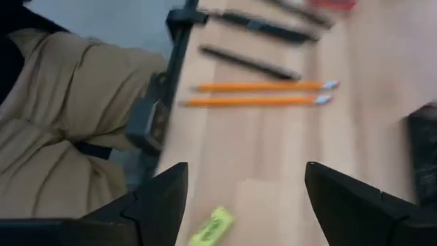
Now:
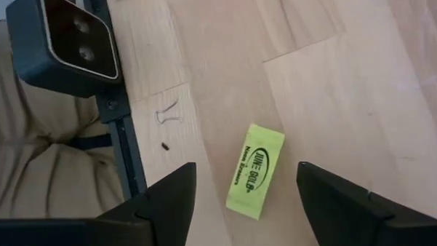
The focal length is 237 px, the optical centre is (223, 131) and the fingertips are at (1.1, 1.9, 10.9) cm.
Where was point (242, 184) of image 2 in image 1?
[200, 236]
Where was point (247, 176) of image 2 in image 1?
[204, 232]
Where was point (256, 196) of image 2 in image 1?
[206, 245]
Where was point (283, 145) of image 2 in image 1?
[231, 224]
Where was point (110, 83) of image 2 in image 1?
[157, 150]
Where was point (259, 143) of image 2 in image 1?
[217, 217]
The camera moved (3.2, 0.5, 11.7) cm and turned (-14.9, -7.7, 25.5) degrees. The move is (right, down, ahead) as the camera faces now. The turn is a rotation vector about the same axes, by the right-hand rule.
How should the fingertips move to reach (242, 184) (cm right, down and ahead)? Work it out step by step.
Same point in image 1: (200, 236)
Lens distortion: small, but the parallax is too slight for a reliable depth
Estimated depth ≈ 12.7 cm
Right of the camera = (x - centre x) × depth / focal length = (242 - 223) × 12.7 / 237 = 1.0 cm
Down from the camera = (y - centre y) × depth / focal length = (184 - 131) × 12.7 / 237 = 2.8 cm
Offset = (right, down, depth) - fingertips = (1.0, 2.8, 12.7) - (1.1, 1.9, 10.9) = (-0.1, 0.9, 1.8) cm
Would the fingertips close on that exact spot? maybe
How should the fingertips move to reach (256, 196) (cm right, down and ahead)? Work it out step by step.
Same point in image 1: (206, 245)
Lens distortion: small
Corrected for the turn = (206, 245) rotated by (14.9, 7.7, -25.5) degrees = (271, 169)
Disparity in y = 169 - 196 = -27 px
Pixels from centre = 169 - 131 = 38 px
Depth = (focal length × move down - pixels from centre × move ahead) / disparity = (237 × 0.5 - 38 × 11.7) / (-27) = (118.5 - 444.6) / (-27) = -326.1 / (-27) = 12.1 cm
Right of the camera = (x - centre x) × depth / focal length = (256 - 223) × 12.1 / 237 = 1.7 cm
Down from the camera = (y - centre y) × depth / focal length = (196 - 131) × 12.1 / 237 = 3.3 cm
Offset = (right, down, depth) - fingertips = (1.7, 3.3, 12.1) - (1.1, 1.9, 10.9) = (0.6, 1.4, 1.2) cm
Would the fingertips close on that exact spot? no
